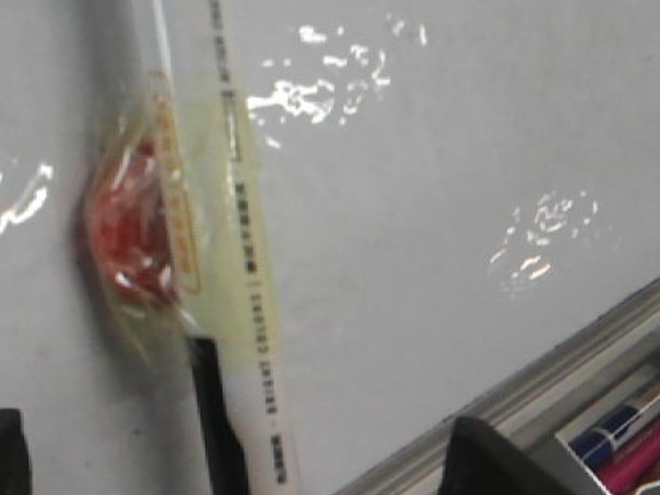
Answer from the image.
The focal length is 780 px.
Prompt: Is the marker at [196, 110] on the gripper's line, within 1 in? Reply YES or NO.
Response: NO

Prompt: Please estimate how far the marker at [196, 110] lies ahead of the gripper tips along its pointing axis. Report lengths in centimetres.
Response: around 2.6 cm

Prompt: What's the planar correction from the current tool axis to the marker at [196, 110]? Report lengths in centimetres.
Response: 0.6 cm to the left, then 4.8 cm up

